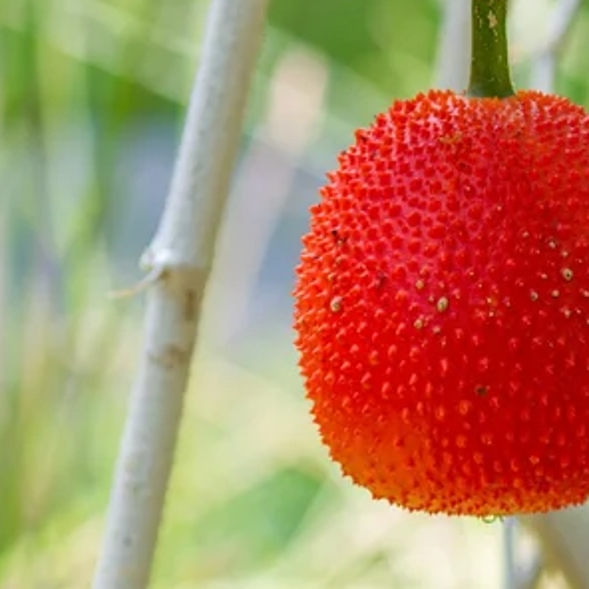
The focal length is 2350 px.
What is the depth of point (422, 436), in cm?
69.5
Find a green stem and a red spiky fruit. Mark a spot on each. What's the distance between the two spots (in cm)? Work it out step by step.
Green stem: at (488, 2), depth ≈ 66.3 cm
Red spiky fruit: at (490, 307), depth ≈ 69.1 cm
Difference in the image plane ≈ 8.6 cm
Depth difference = 69.1 - 66.3 = 2.8 cm
Straight-line distance = √(difference in the image plane² + depth difference²) = √(8.6² + 2.8²) = 9.0 cm
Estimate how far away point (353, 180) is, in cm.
73.6
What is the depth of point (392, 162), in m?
0.72
